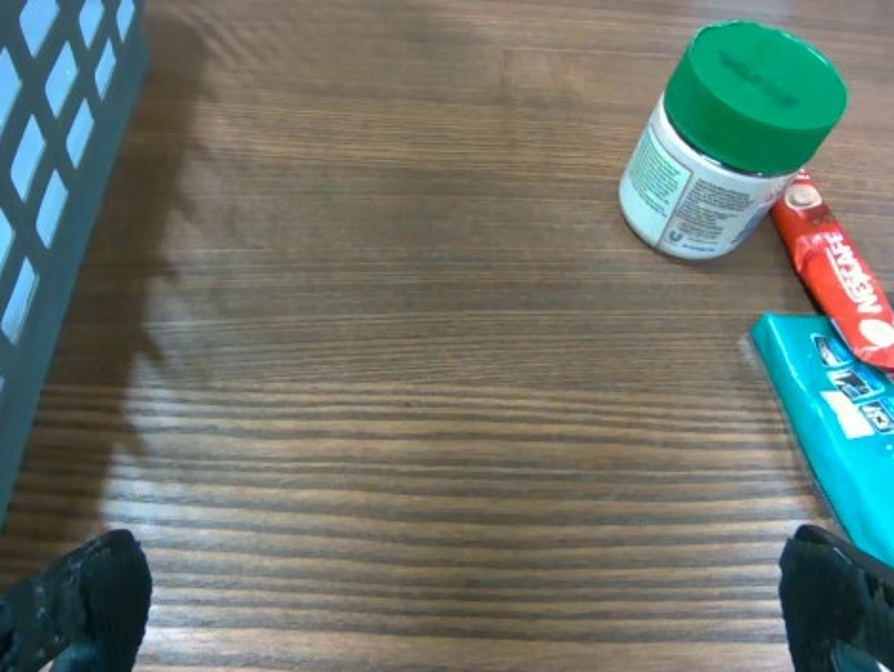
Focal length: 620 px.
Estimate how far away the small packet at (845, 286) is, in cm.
29.4
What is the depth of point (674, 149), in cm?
25.2
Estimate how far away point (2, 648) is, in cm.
6.6
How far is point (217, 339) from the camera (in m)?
0.24
